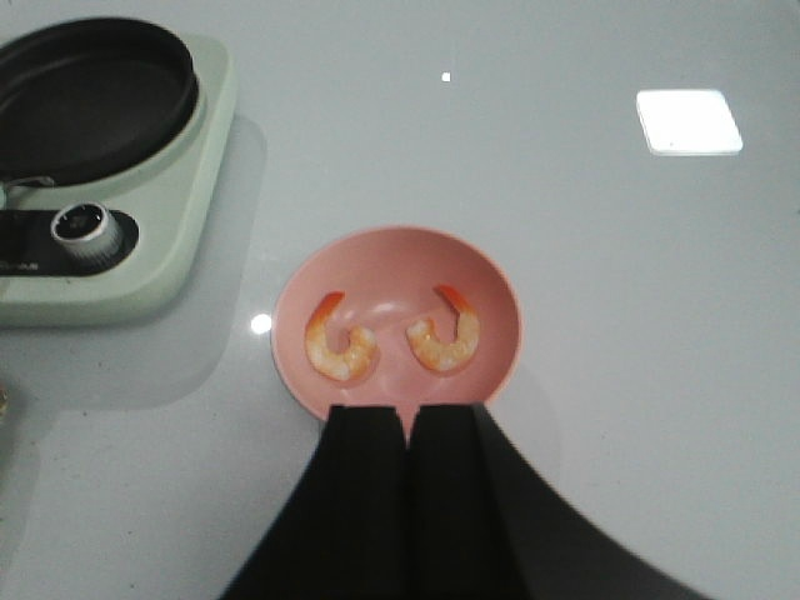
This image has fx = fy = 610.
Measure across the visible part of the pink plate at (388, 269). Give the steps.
Actual span ≈ 13.4 cm
Edge pixels: (280, 373), (507, 282)
Apparent span = √((507 - 280)² + (373 - 282)²) = 245 px
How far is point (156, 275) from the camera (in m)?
0.36
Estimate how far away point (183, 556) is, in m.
0.32
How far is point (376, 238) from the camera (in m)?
0.37
